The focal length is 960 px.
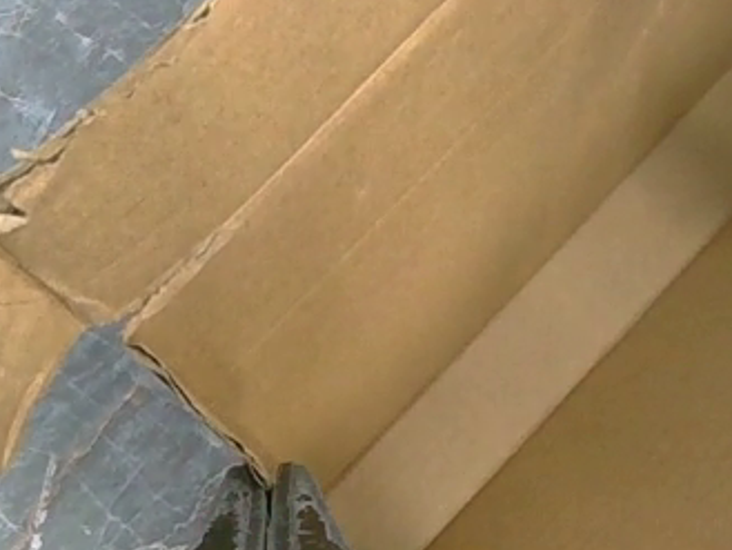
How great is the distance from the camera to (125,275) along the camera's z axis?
123mm

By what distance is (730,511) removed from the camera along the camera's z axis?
0.736 ft

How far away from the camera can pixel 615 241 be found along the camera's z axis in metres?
0.272

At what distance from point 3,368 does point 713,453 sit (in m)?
0.179

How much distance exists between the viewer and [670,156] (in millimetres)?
276

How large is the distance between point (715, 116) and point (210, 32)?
0.202 metres

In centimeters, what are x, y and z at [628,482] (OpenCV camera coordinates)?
(6.5, 5.2, 24.2)

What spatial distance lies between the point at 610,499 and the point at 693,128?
0.348ft

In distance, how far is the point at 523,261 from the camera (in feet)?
0.818

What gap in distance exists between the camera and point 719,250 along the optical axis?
0.275 m

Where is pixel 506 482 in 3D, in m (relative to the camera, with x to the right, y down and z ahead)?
(0.037, 0.056, 0.257)

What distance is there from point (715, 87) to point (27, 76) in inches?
7.51

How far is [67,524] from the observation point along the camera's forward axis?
229 mm

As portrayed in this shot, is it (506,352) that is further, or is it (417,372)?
(506,352)

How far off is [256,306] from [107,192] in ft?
0.142

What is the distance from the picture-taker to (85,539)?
0.229 metres

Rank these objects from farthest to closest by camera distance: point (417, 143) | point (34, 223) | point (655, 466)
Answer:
point (655, 466), point (417, 143), point (34, 223)

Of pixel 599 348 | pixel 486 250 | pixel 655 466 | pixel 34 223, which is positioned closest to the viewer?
pixel 34 223

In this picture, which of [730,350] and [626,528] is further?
[730,350]

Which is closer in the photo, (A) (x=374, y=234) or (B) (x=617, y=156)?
(A) (x=374, y=234)

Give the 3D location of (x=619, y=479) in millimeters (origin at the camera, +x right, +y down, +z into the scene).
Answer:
(63, 52, 243)

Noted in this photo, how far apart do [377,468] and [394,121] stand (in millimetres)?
119

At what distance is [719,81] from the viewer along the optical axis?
27.9 centimetres
